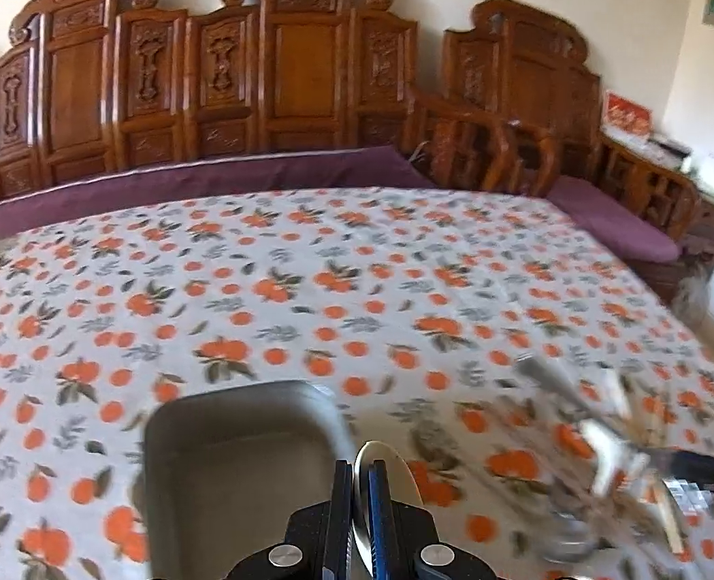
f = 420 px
Query: From where the camera stands, is pixel x=330, y=73 or pixel x=452, y=139 closer?
A: pixel x=452, y=139
B: pixel x=330, y=73
Result: A: pixel x=452, y=139
Query: Tell me how far it is between pixel x=465, y=52 and pixel x=452, y=139.
A: 231 centimetres
B: 51 centimetres
C: 492 centimetres
D: 108 centimetres
Result: B: 51 centimetres
Query: closest to cam between pixel x=48, y=574 and pixel x=482, y=223?
A: pixel x=482, y=223
B: pixel x=48, y=574
Result: B: pixel x=48, y=574
Query: How far away from the viewer does pixel x=542, y=398 sit?
A: 16 centimetres
B: 34 centimetres
Result: B: 34 centimetres
